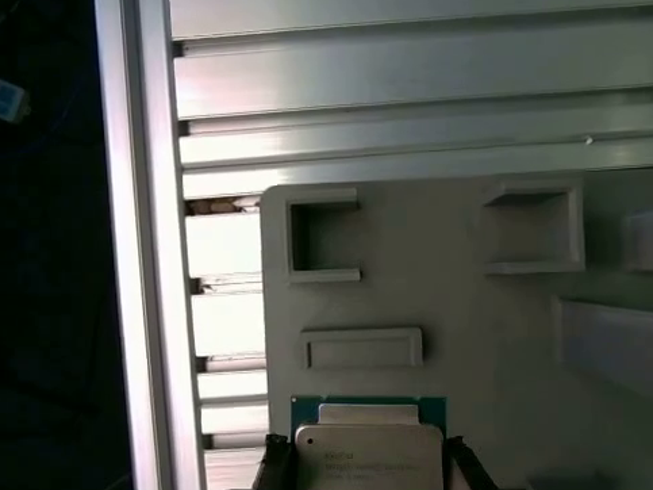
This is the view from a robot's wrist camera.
Camera distance of the surface at column 99, row 378? Report lengths in inches. No need to be exact. Format: JSON

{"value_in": 44}

Camera distance of the grey tray at column 518, row 340? Report lengths in inches. No need to be exact. Format: JSON

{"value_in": 10}

Camera distance of the surface at column 93, row 358? Report lengths in inches. No need to be exact. Format: JSON

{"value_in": 44}

Camera distance of the surface at column 511, row 460? Report lengths in inches. No need to be exact. Format: JSON

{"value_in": 10}

Camera distance of the surface at column 572, row 409? Report lengths in inches. No need to be exact. Format: JSON

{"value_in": 10}

Camera distance of the surface at column 14, row 125? Report lengths in inches. No need to be exact. Format: JSON

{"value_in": 45}

Find the depth of the surface at column 303, row 344. Report lengths in inches. No need to be exact. Format: JSON

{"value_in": 10}

What distance is the surface at column 499, row 75 from the camera at? Report lengths in inches. No need to be exact. Format: JSON

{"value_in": 11}

